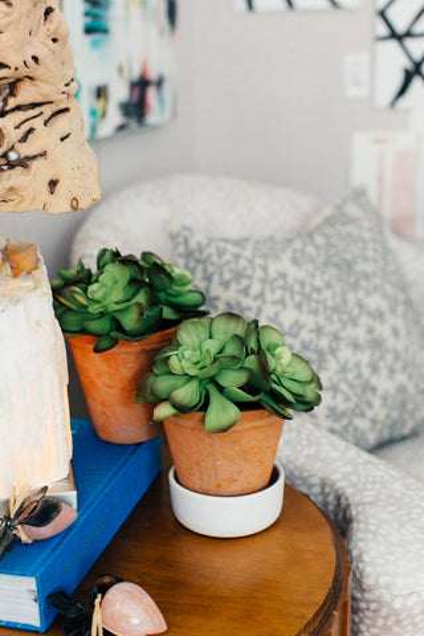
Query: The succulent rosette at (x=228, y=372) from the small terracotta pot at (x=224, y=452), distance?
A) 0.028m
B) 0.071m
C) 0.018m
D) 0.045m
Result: B)
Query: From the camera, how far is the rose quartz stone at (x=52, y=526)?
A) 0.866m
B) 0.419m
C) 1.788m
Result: A)
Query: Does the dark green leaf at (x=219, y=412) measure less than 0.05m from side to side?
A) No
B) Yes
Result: B)
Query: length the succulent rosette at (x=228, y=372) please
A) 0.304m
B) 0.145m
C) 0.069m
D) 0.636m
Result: B)
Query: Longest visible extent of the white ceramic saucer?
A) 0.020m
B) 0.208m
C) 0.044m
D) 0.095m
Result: D)
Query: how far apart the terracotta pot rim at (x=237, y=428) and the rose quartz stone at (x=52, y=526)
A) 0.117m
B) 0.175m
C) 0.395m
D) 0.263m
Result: B)
